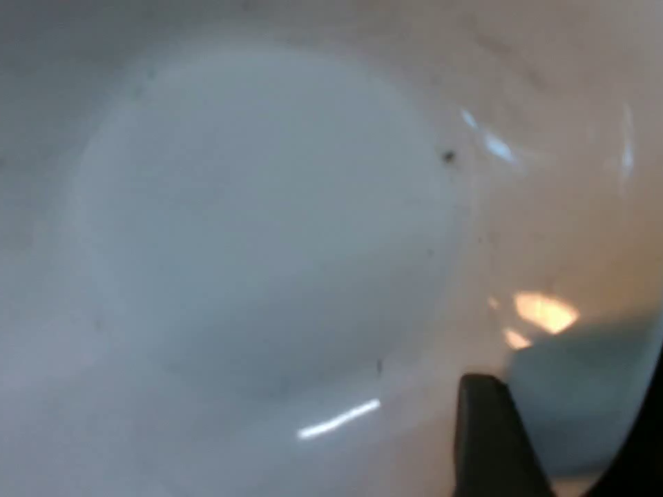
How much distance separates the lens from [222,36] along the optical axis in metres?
0.12

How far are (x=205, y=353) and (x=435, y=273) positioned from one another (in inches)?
2.09

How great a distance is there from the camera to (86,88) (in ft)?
0.42

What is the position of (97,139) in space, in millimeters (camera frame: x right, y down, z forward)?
(-48, -22, 132)

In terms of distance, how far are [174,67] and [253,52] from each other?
0.63 inches

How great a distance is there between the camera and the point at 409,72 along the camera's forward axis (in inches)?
4.91

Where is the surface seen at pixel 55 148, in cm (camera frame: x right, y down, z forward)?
(-5.6, -2.0, 13.1)

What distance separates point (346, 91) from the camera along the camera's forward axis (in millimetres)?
127

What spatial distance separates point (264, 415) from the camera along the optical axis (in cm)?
13.9

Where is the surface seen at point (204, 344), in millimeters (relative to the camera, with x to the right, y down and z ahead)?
(-28, 21, 138)

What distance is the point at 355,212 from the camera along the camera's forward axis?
0.428 feet

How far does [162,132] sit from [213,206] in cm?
1.8

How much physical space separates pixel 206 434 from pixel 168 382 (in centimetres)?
1.4

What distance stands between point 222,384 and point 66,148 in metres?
0.06

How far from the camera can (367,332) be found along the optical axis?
13.4 cm

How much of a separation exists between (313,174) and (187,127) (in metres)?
0.03

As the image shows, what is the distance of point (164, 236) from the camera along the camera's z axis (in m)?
0.13

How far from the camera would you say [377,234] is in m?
0.13
